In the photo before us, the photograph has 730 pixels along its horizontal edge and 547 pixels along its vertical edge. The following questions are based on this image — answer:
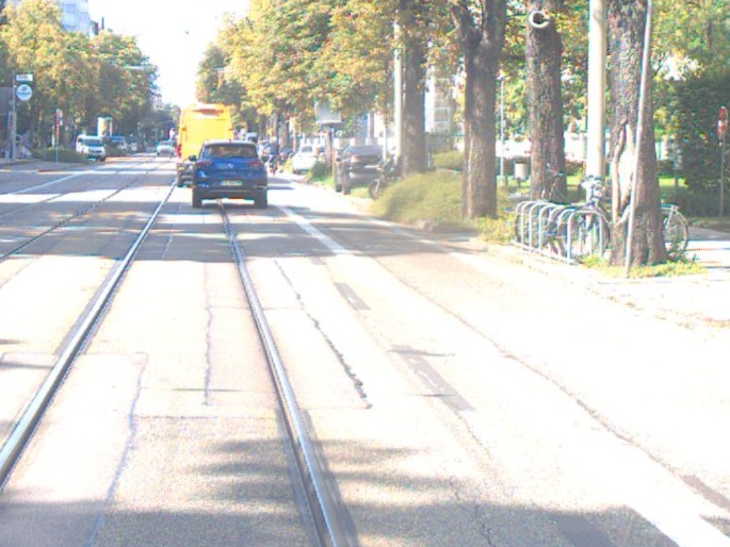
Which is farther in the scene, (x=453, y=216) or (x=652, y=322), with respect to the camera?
(x=453, y=216)

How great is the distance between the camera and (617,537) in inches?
273

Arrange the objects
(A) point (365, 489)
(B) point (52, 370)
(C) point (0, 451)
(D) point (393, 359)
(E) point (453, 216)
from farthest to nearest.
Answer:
(E) point (453, 216), (D) point (393, 359), (B) point (52, 370), (C) point (0, 451), (A) point (365, 489)

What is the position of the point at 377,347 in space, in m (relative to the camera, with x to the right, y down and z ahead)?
(0.09, 0.52, 12.95)

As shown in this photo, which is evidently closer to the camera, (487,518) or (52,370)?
(487,518)

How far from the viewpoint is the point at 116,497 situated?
24.0 ft

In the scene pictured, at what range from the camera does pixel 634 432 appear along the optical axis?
957 centimetres

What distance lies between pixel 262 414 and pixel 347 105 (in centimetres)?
5329

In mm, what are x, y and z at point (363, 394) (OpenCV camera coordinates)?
(-12, 689, 10442)

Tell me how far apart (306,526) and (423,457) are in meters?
1.61

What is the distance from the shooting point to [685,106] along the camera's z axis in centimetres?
3617

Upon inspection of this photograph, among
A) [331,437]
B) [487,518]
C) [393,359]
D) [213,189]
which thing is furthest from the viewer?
[213,189]

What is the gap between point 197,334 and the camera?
13.4 m

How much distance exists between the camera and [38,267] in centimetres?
2001

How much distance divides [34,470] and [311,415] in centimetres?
211

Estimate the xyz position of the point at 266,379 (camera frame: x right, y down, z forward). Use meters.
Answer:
(-0.62, 0.64, 10.98)

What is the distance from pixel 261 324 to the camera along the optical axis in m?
14.8

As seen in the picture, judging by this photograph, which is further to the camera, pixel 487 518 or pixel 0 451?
pixel 0 451

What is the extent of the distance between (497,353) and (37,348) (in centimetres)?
335

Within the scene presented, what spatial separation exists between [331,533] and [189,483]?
100 cm

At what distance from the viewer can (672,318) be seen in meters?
16.5

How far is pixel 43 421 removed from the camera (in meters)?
9.54

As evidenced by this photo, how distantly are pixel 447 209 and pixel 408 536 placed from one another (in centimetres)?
2869
